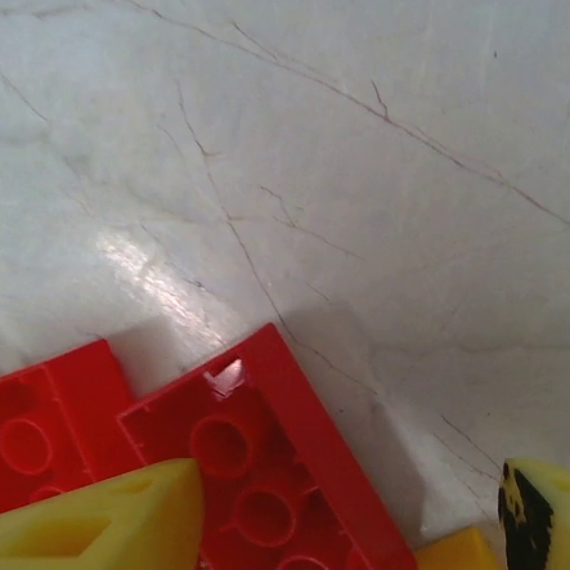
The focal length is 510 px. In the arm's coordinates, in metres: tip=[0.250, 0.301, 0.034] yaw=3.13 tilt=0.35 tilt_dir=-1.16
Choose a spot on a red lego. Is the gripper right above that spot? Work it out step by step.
Red lego: at (299, 528)
Where the gripper would land: (364, 436)
Offset right in the picture ≈ -0.011 m
Offset up in the picture ≈ -0.012 m
Picture right, in the arm's axes = (cos(yaw), sin(yaw)) = (cos(3.13), sin(3.13)) = (-1.000, 0.012)
Picture up, in the arm's axes = (-sin(yaw), cos(yaw)) = (-0.012, -1.000)
Move = offset right · picture right + offset up · picture up = -0.011 · (-1.000, 0.012) + (-0.012) · (-0.012, -1.000) = (0.011, 0.012) m
Goal = tip + move = (0.250, 0.301) + (0.011, 0.012) = (0.261, 0.313) m
Length of the move = √(0.011² + 0.012²) = 0.016 m
Lined up (within 0.02 m)? 0.016 < 0.02, so yes
